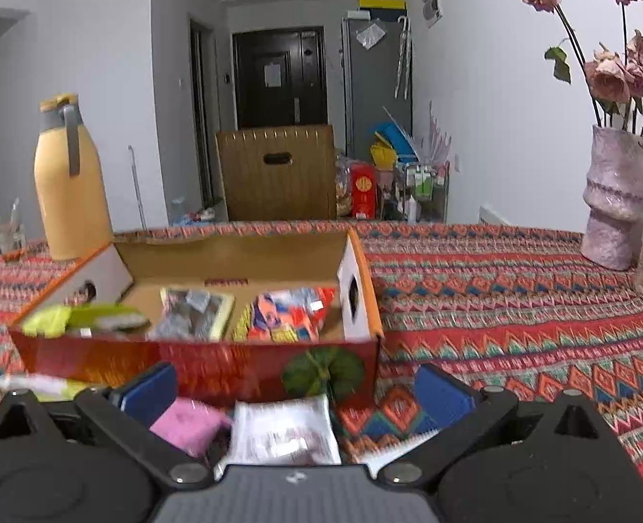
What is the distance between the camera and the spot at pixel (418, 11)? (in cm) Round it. 218 centimetres.
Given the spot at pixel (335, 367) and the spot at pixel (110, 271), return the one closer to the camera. The spot at pixel (335, 367).
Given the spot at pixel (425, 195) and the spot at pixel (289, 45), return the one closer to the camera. The spot at pixel (425, 195).
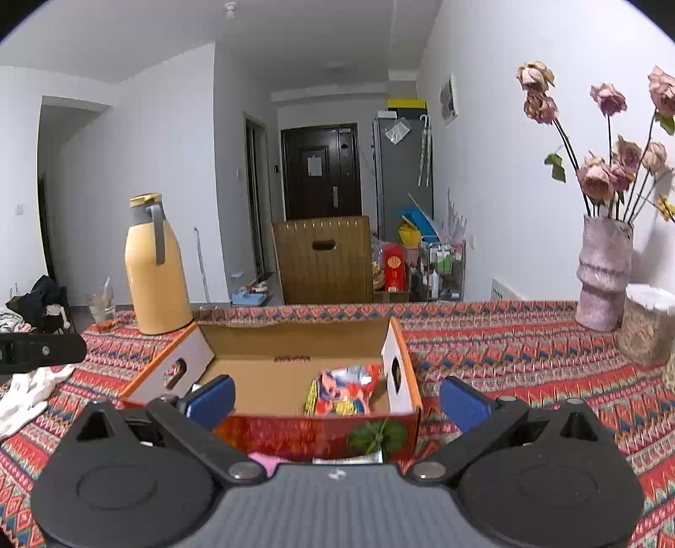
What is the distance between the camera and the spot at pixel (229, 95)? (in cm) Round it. 259 centimetres.
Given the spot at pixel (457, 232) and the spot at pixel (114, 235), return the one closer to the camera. The spot at pixel (457, 232).
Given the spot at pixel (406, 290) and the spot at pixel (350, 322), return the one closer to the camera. The spot at pixel (350, 322).
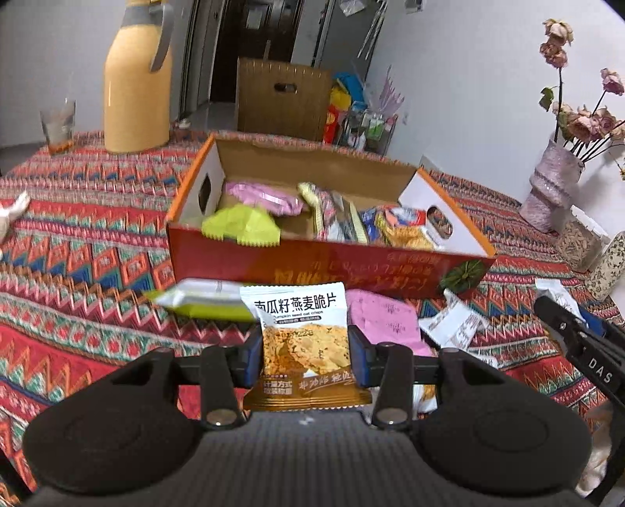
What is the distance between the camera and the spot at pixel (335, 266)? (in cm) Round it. 25 centimetres.
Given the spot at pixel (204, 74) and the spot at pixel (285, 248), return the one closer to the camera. The spot at pixel (285, 248).
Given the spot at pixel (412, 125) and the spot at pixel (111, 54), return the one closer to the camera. The spot at pixel (111, 54).
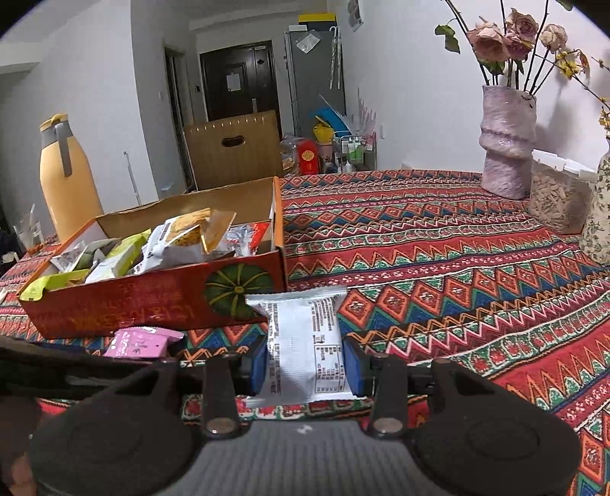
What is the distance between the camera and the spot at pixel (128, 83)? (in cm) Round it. 183 centimetres.
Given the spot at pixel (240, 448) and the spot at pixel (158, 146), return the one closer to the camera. The spot at pixel (240, 448).
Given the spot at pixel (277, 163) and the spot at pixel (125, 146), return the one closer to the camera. The spot at pixel (277, 163).
